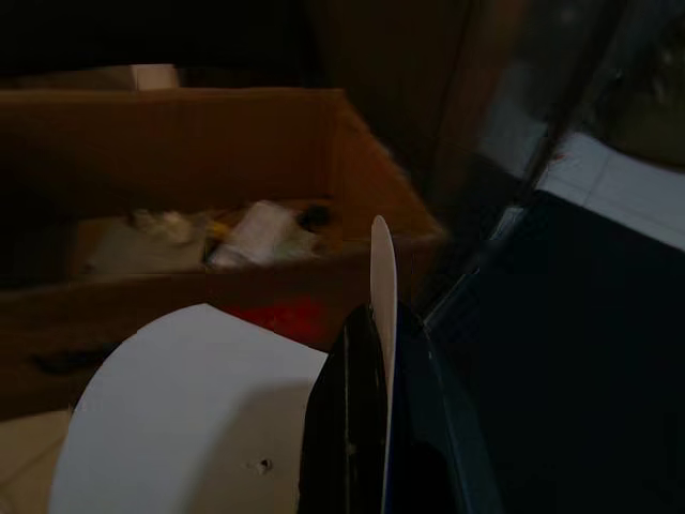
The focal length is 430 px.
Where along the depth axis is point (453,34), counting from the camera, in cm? Roughly 52.3 cm.
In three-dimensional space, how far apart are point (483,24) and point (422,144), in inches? I get 7.0 in.
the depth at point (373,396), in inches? Approximately 2.8 in.
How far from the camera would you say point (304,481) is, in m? I'd estimate 0.066 m.
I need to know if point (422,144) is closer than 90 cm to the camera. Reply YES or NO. YES.
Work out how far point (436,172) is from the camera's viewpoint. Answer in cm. 63.7 cm or so.
